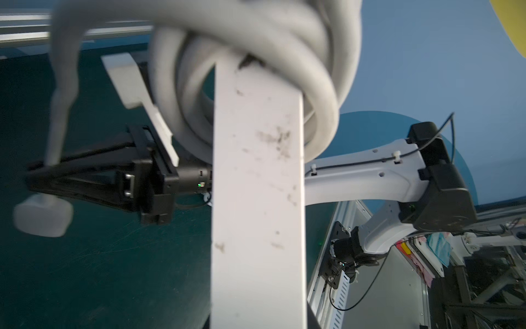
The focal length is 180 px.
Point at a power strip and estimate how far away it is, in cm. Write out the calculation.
Pixel: (256, 185)
Endpoints: (212, 190), (304, 190)
Apparent span = 304 − 212 = 92 px
Physical span ≈ 2.6 cm
Distance = focal length × physical span ÷ apparent span = 180 × 2.6 ÷ 92 = 5.1 cm
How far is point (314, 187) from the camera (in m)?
0.250
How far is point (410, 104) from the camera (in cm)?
52.4
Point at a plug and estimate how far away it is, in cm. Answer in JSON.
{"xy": [42, 214], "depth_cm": 14.7}
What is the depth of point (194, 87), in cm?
6.0
